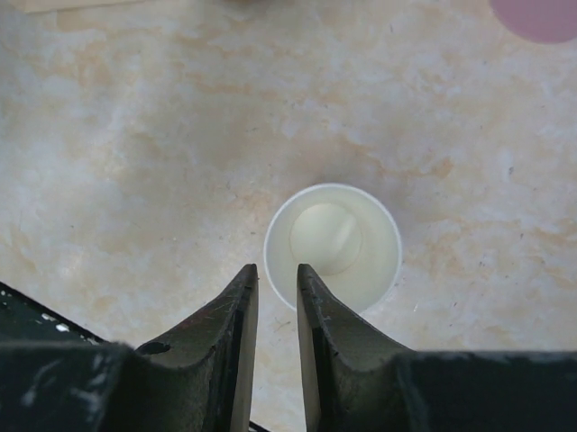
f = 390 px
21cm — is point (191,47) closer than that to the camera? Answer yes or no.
no
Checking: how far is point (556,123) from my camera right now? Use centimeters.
32.6cm
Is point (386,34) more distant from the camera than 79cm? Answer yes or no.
no
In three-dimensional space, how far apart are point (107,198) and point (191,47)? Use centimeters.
15.2cm
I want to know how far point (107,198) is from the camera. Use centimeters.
34.6cm
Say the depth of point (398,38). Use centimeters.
33.0cm
